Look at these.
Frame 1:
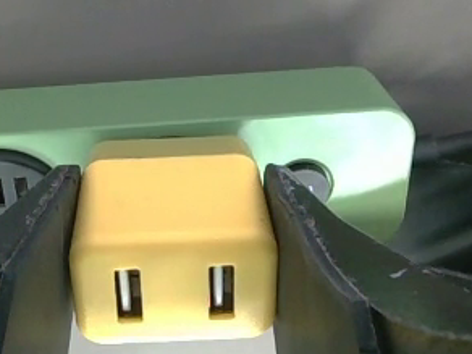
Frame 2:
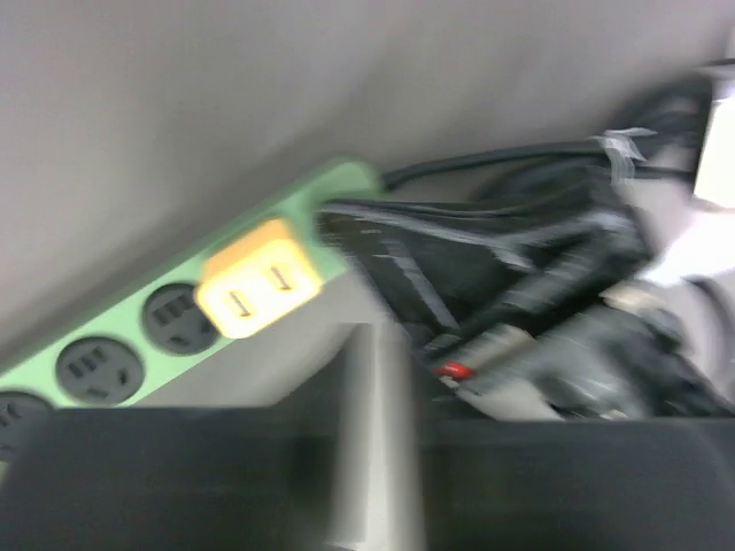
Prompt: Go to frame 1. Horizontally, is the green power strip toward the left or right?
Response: right

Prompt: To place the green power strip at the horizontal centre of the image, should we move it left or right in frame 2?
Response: right

